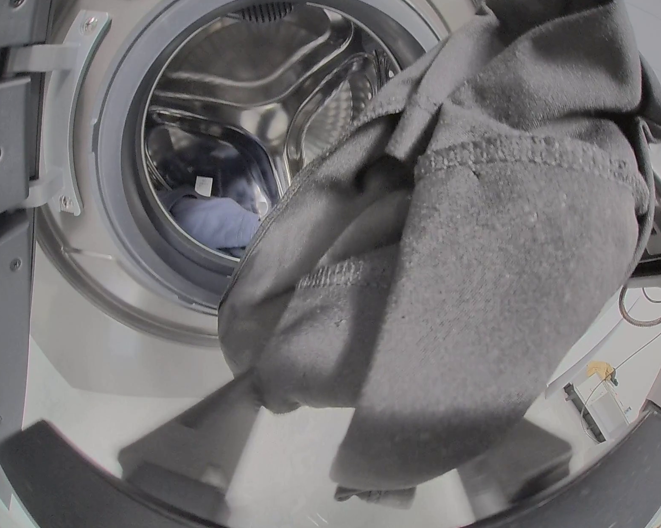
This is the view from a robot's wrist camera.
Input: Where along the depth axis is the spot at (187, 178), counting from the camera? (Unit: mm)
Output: 390
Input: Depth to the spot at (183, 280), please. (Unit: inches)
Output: 7.4
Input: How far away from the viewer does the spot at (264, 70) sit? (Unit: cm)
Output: 28.5
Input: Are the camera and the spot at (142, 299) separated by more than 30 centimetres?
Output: No.
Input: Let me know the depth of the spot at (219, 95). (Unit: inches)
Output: 11.4
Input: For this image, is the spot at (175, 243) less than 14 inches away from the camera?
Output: Yes.
